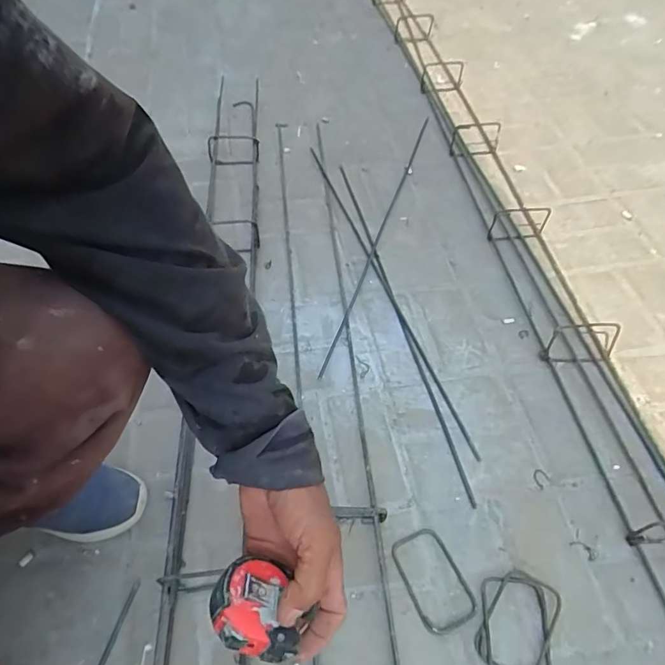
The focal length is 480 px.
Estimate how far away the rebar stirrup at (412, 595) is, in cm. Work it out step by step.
Edges: (408, 534), (456, 629)
True size ≈ 14.8 cm
Size in pixels = √((456 − 408)² + (629 − 534)²) = 106 px
Distance from the camera = focal length × true size / size in pixels = 480 × 14.8 / 106 = 67.0 cm
